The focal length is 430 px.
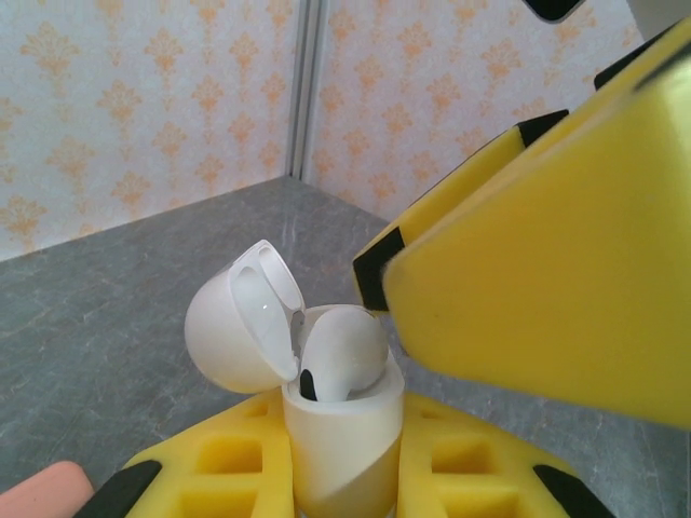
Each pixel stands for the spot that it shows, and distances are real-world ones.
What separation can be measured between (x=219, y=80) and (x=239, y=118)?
2.94 inches

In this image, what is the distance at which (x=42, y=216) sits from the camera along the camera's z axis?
537 mm

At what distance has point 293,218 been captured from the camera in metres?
0.70

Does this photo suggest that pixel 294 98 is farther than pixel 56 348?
Yes

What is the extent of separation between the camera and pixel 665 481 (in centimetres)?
38.4

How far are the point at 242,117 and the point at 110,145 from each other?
0.771 feet

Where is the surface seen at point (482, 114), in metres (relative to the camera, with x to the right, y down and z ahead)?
(0.215, -0.220, 0.640)

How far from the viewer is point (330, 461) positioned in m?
0.07

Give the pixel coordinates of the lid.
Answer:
[232, 329]

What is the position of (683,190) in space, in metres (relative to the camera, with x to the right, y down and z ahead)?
(0.029, -0.006, 0.035)

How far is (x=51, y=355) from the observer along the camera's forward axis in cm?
39.4

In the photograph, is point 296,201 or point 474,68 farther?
point 296,201

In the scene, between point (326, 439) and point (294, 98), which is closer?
point (326, 439)

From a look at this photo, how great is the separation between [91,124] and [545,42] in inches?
23.78

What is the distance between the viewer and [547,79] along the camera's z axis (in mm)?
572

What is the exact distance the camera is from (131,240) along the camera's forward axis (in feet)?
1.88

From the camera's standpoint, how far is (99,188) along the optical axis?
0.58m

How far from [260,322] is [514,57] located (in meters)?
0.65
